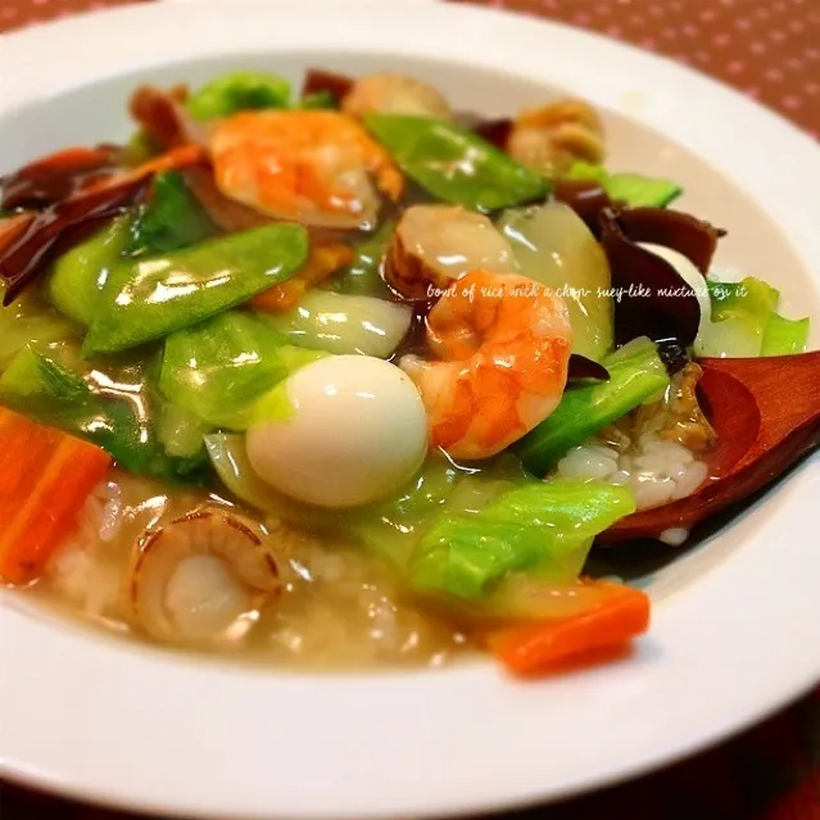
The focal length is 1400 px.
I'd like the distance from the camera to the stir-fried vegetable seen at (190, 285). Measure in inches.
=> 10.8
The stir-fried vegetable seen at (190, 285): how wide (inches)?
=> 0.6
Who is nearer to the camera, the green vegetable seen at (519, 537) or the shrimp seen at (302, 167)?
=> green vegetable
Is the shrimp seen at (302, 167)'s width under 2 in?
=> Yep
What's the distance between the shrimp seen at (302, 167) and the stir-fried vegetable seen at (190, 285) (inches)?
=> 1.9
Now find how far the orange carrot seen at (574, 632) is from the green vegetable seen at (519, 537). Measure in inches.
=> 0.9
